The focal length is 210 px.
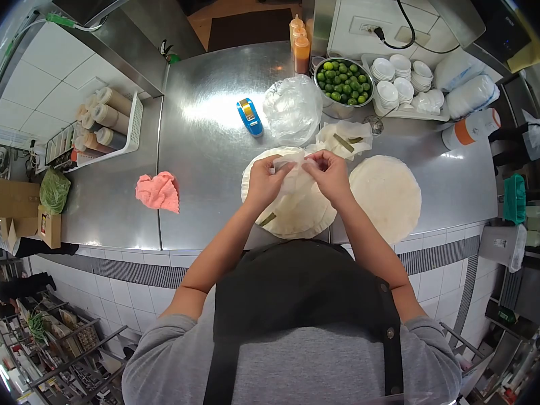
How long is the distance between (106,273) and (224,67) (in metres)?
2.302

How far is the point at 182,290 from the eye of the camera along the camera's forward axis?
35.7cm

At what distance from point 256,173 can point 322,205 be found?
256 mm

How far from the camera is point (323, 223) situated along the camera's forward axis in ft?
1.905

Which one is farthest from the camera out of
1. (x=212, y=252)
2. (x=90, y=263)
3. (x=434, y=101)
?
(x=90, y=263)

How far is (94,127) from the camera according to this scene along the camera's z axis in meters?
0.464

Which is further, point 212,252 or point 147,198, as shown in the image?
point 147,198

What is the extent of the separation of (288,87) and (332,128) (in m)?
0.191

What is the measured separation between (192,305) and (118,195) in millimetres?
614

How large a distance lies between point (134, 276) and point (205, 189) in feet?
5.522

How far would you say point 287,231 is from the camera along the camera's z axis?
58.2cm

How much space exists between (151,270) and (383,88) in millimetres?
2054

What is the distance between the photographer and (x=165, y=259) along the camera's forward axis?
5.098 ft

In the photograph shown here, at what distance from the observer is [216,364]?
0.160 metres

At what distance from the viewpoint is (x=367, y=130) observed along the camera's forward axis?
1.860ft

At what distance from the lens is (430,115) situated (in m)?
0.501

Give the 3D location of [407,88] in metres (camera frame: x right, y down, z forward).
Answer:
(0.444, -0.368, 0.485)

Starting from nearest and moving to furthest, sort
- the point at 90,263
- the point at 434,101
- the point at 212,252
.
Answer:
the point at 212,252 → the point at 434,101 → the point at 90,263

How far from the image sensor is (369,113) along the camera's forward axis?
59.3 cm

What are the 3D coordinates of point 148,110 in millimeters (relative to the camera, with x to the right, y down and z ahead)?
(-474, -362, 655)

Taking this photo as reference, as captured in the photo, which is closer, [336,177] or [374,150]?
[336,177]

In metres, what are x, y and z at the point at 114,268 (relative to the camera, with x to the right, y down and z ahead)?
(-1.627, 0.688, 1.643)
